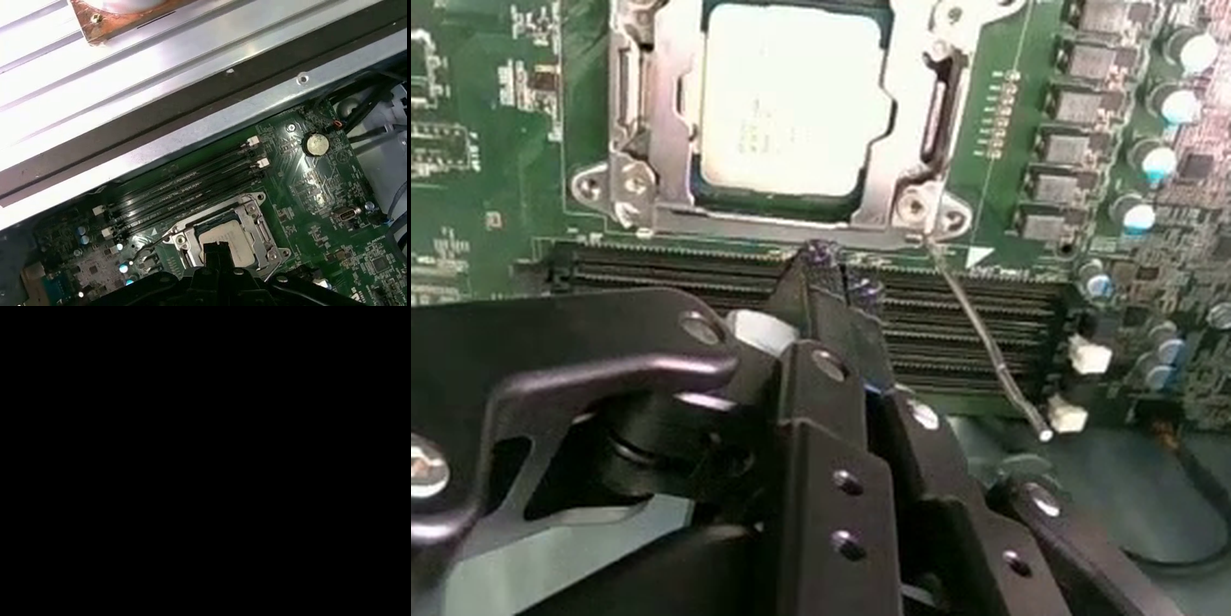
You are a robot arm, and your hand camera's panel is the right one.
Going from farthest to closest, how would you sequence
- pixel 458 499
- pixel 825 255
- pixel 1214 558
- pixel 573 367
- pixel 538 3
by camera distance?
pixel 1214 558 → pixel 538 3 → pixel 825 255 → pixel 573 367 → pixel 458 499

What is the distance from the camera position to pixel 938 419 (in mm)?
126

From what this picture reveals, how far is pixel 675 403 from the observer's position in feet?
0.343

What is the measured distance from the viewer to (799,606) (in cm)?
7.0

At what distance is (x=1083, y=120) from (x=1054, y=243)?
0.035 metres

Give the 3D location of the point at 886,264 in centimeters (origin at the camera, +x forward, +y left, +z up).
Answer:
(23.5, -1.7, 1.1)

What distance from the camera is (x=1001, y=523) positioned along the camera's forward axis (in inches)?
3.96

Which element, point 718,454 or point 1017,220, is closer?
point 718,454

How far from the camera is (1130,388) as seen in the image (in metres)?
0.262

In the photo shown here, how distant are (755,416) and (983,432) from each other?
6.39 inches

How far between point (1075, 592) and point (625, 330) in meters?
0.063

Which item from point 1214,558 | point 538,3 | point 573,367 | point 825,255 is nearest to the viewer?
point 573,367

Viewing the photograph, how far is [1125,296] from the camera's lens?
9.66 inches

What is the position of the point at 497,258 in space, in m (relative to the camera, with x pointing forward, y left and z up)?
(0.227, 0.087, 0.013)

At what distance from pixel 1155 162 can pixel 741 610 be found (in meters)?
0.177

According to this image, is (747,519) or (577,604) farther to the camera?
(747,519)

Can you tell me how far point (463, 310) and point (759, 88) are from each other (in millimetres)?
125

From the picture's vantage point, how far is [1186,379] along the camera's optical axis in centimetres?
26.1

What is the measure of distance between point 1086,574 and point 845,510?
37mm

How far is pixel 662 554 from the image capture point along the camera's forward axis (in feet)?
0.259

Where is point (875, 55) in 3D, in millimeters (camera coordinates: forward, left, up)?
(200, -12, 57)

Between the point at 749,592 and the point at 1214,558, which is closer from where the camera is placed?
the point at 749,592

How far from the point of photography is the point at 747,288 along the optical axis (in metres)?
0.234
